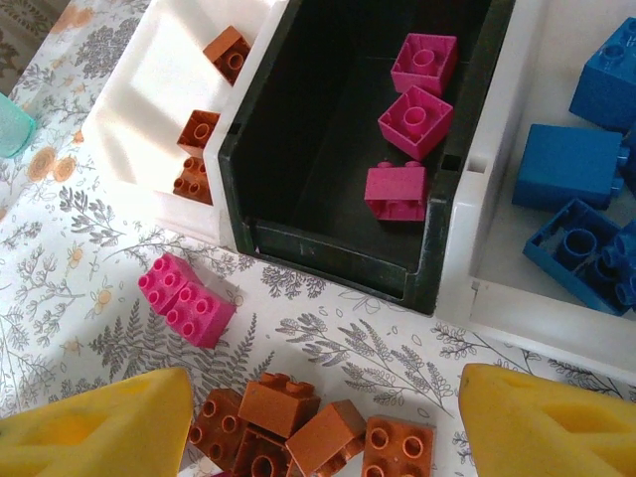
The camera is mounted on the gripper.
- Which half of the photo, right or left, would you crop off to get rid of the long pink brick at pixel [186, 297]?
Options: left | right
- left
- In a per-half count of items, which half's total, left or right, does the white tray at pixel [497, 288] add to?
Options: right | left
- right
